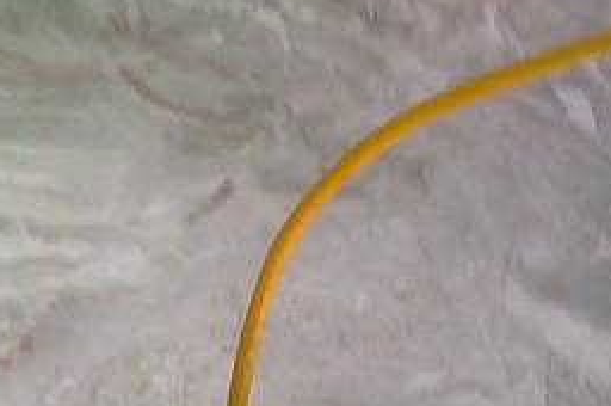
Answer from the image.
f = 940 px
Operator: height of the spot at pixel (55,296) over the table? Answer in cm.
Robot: 0.0
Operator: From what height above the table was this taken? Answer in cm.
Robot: 22.4
